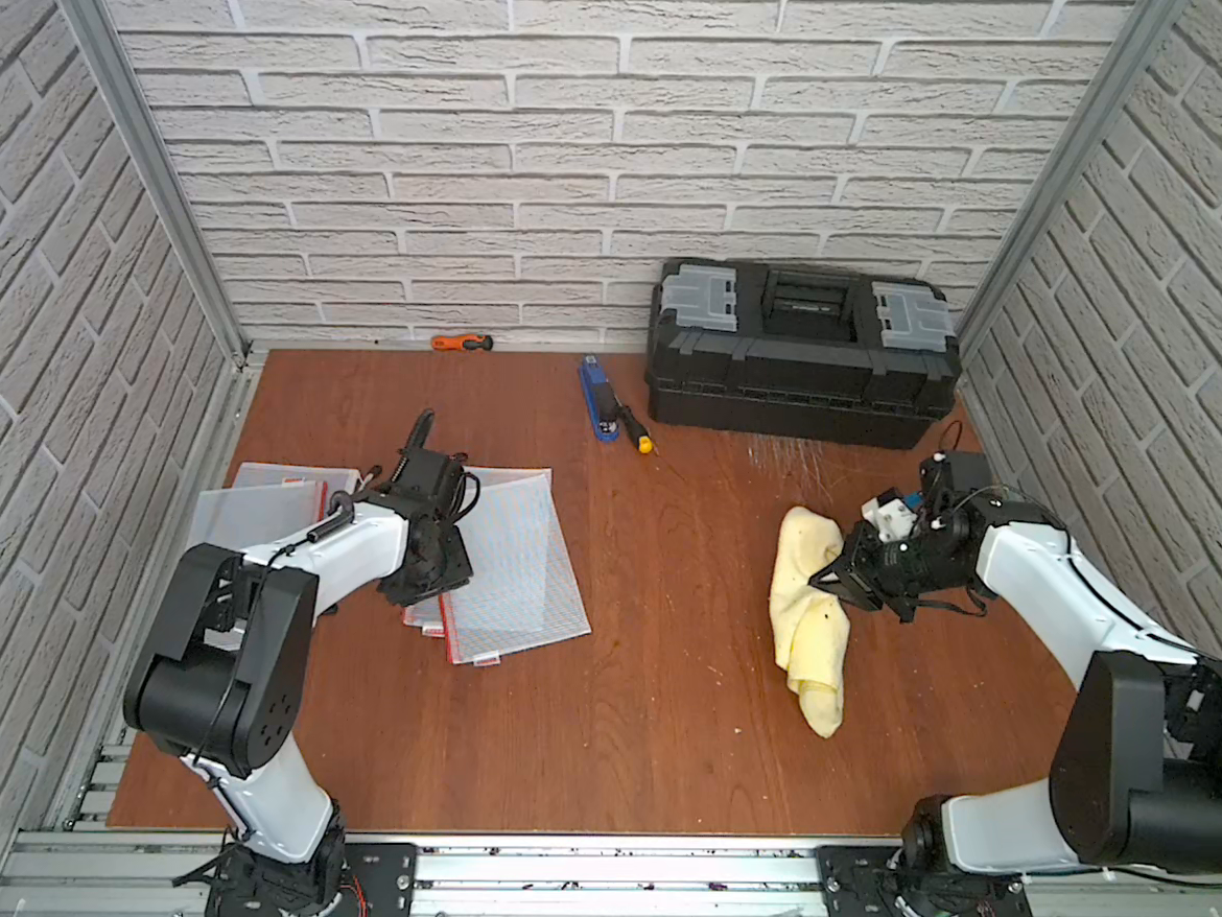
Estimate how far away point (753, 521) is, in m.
1.033
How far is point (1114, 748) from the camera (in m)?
0.440
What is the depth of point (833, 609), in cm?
83.0
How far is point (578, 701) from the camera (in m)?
0.878
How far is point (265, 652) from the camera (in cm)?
48.0
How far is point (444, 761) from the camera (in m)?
0.834
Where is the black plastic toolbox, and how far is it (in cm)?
(841, 362), 98.7 cm
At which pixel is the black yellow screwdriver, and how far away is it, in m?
(642, 442), 1.087 m
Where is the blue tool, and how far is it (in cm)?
(605, 413), 109.1 cm
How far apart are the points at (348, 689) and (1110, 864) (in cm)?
72.4
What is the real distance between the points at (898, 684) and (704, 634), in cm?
23.1
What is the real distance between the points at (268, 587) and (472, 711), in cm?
44.7
